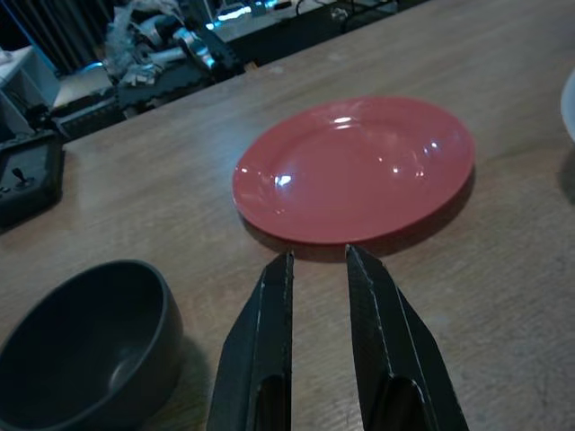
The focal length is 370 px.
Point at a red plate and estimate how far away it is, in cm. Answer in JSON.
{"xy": [354, 170], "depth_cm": 34.6}
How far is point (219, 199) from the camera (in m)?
0.37
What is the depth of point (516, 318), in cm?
20.8
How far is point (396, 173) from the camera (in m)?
0.33
